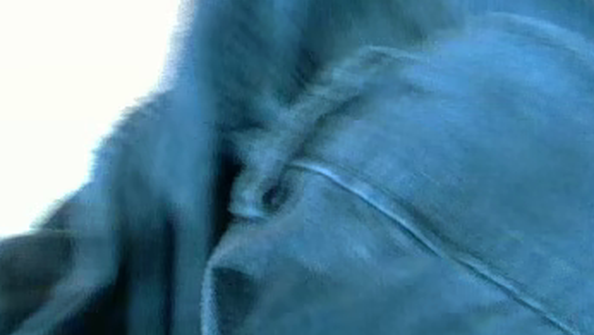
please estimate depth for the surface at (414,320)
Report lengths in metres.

The surface at (414,320) sits about 0.189m away.

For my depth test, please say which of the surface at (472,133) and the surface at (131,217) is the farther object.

My answer is the surface at (131,217).

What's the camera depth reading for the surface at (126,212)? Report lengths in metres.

The camera is 0.230m from the surface at (126,212).

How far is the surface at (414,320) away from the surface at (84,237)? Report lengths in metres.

Just about 0.144m.

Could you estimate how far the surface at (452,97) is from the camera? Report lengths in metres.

The surface at (452,97) sits about 0.199m away.

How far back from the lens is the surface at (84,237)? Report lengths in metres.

I'd say 0.238m.

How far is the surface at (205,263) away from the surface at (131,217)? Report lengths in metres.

That's roughly 0.041m.

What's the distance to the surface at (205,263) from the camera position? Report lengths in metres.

That's 0.214m.

